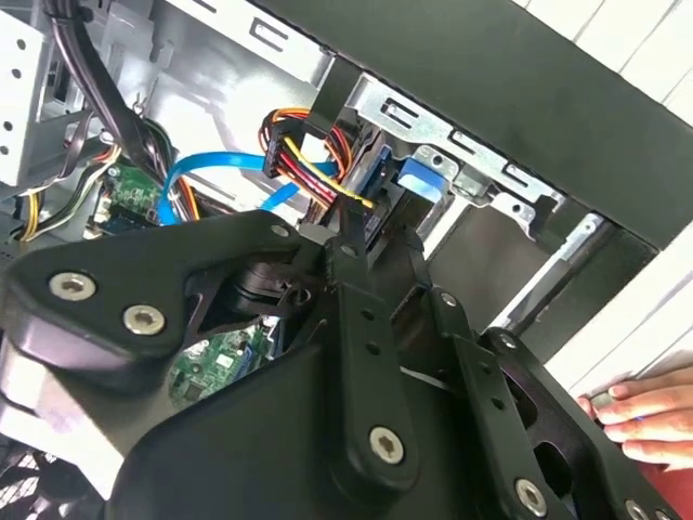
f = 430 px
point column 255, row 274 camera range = 106 mm
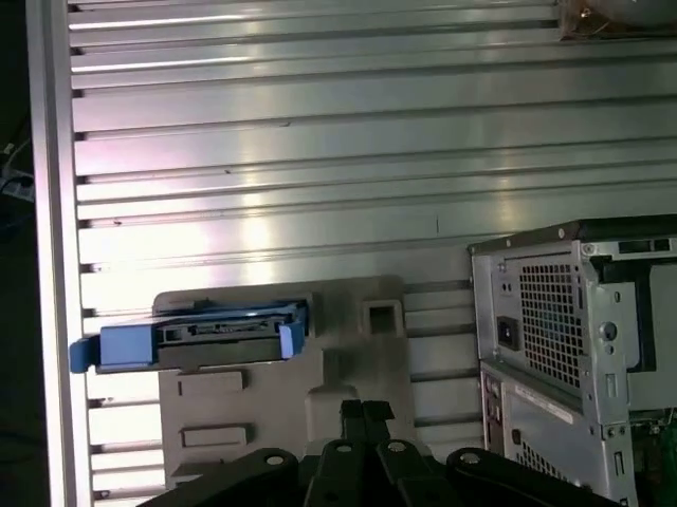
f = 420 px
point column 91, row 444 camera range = 365 mm
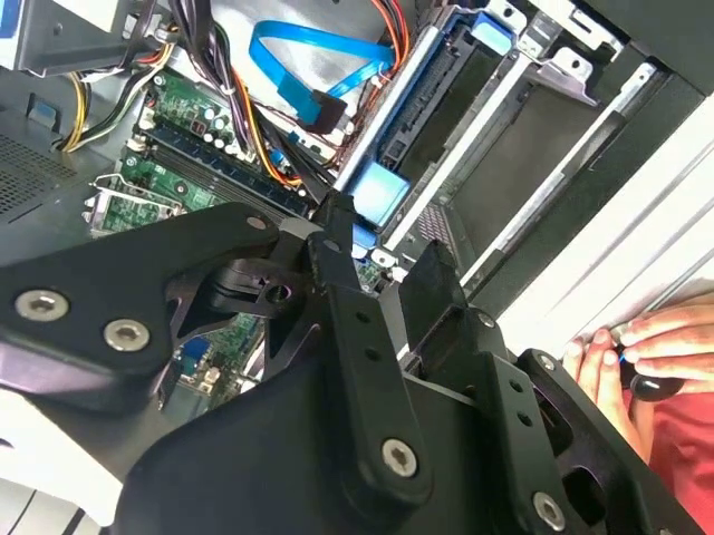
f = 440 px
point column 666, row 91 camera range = 172 mm
